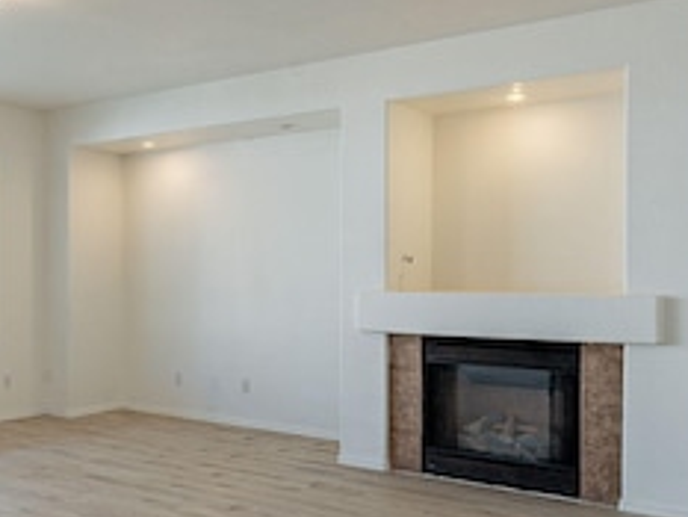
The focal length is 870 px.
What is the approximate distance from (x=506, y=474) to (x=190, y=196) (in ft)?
11.7

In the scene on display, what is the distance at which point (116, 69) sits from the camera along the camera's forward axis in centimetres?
607

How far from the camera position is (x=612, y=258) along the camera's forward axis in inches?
245

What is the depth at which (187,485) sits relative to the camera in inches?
204

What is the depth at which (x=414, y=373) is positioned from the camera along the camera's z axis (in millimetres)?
5873

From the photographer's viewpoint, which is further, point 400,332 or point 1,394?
point 1,394

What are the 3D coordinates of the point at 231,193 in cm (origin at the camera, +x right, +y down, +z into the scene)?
(-99, -56, 746)

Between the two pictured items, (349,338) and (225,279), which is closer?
(349,338)

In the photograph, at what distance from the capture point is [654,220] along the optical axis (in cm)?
528

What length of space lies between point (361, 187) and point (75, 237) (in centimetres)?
285

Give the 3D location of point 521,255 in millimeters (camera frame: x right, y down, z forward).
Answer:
(1127, -19, 6528)

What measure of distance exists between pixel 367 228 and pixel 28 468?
9.04 feet

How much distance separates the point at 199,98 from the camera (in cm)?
673

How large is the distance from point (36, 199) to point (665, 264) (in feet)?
16.2

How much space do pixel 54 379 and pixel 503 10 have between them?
4756 mm

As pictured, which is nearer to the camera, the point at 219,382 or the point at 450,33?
the point at 450,33

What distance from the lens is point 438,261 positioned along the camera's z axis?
6.78 metres

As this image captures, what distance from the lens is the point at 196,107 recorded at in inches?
265

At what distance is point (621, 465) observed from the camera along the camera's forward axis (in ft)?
17.5

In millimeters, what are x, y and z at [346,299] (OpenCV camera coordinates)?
(-29, 279, 6098)

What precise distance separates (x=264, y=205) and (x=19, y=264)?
2208 mm
